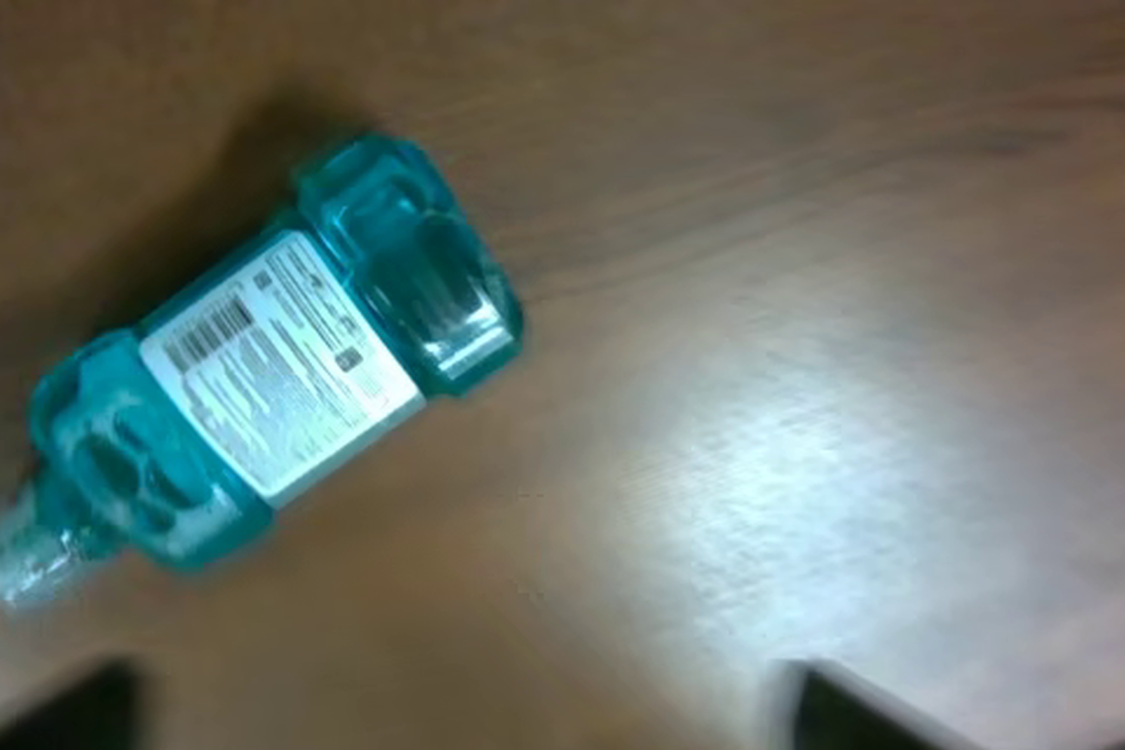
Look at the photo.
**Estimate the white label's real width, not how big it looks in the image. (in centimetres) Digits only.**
5.5

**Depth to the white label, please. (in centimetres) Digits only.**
21.3

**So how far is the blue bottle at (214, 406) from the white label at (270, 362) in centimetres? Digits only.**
2.0

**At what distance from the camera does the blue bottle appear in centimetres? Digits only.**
21.1

